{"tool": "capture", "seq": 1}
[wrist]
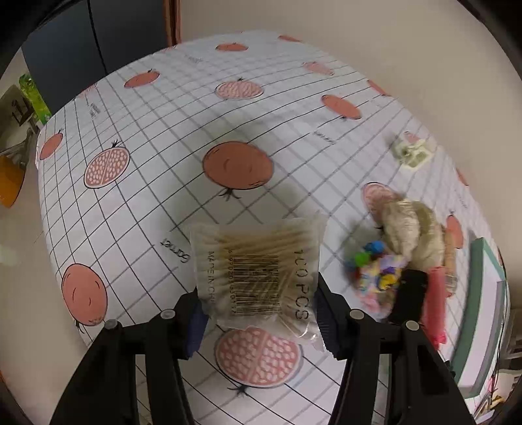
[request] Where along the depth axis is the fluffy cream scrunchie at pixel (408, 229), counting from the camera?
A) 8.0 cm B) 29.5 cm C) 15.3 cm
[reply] C)
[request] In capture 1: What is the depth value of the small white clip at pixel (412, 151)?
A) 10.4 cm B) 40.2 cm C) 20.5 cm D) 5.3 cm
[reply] C)
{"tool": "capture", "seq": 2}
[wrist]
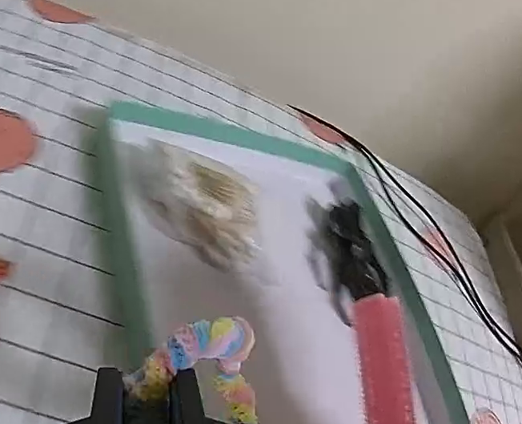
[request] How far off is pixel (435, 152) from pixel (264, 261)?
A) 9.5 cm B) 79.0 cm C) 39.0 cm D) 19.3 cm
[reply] C)
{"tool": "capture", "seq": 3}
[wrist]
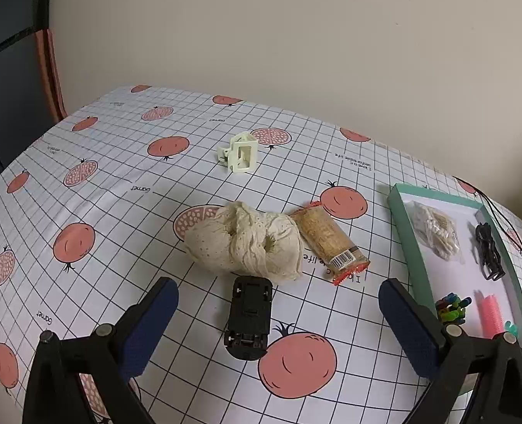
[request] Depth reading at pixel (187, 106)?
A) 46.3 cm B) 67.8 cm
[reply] A)
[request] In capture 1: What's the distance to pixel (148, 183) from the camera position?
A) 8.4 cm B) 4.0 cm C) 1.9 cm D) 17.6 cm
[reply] D)
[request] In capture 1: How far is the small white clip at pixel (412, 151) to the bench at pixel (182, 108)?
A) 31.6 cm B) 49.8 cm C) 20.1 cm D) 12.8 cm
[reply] A)
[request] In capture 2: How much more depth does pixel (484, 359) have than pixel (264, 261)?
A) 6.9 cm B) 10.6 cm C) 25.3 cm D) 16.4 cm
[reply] B)
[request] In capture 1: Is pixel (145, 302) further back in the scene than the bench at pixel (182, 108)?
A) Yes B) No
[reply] B)
